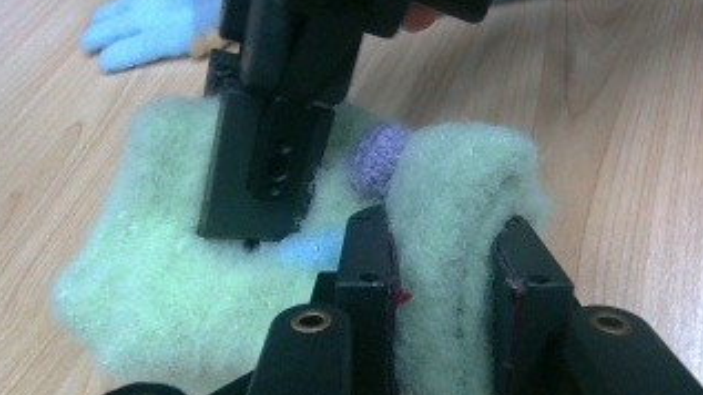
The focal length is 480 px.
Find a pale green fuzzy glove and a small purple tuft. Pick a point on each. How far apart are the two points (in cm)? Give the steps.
Pale green fuzzy glove: at (449, 254), depth ~ 8.0 cm
Small purple tuft: at (378, 156), depth ~ 10.0 cm
Gap in the image plane ~ 2.3 cm
Depth gap = 10.0 - 8.0 = 2.0 cm
Distance = sqrt(gap in the image plane**2 + depth gap**2) = sqrt(2.3**2 + 2.0**2) = 3.0 cm
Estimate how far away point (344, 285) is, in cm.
7.2
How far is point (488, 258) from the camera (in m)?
0.08
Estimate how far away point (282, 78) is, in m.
0.08
